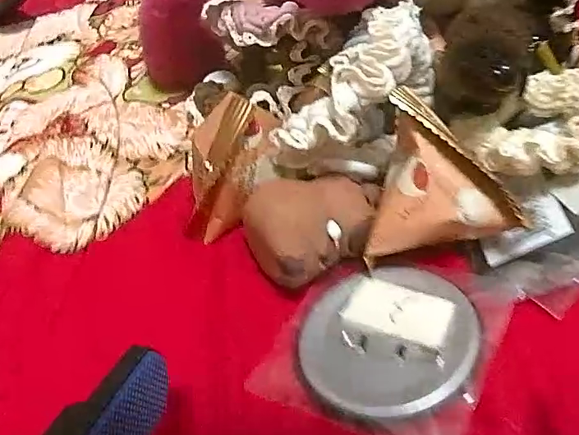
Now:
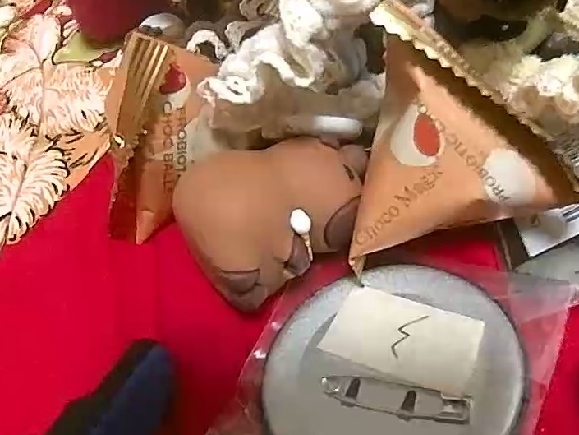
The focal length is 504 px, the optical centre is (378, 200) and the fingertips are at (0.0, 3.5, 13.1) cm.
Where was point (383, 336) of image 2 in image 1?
[385, 310]
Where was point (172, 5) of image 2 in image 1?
[226, 62]
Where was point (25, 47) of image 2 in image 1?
[95, 82]
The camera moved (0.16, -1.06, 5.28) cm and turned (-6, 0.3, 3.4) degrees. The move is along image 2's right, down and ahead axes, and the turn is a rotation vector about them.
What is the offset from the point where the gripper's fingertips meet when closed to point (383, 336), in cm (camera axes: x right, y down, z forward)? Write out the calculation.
In image 1: (385, 310)
Lens distortion: small
Without the rotation = (385, 310) rotated by (6, -0.3, -3.4) degrees = (387, 255)
Parallax in y = 255 - 336 = -81 px
Pixels from centre = 255 - 200 = 55 px
Depth = (focal length · move down - pixels from centre · move ahead) / parallax = (504 · (-1.06) - 55 · 5.28) / (-81) = (-534.24 - 290.4) / (-81) = -824.64 / (-81) = 10.2 cm
Right of the camera = (x - centre x) · depth / focal length = (383 - 378) · 10.2 / 504 = 0.1 cm
Down from the camera = (y - centre y) · depth / focal length = (336 - 200) · 10.2 / 504 = 2.8 cm
Offset = (right, down, depth) - fingertips = (0.1, 2.8, 10.2) - (0.0, 3.5, 13.1) = (0.1, -0.7, -2.9) cm
If I closed now, would that point be between the fingertips? maybe
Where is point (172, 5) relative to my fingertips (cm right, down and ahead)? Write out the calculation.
In image 1: (226, 62)
Lens distortion: too large to triangulate
Depth by eye ≈ 17.4 cm
Right of the camera ≈ -8.0 cm
Down from the camera ≈ -7.6 cm
Offset = (right, down, depth) - fingertips = (-8.0, -7.6, 17.4) - (0.0, 3.5, 13.1) = (-8.0, -11.1, 4.3) cm
If I closed now, would that point be between the fingertips? no
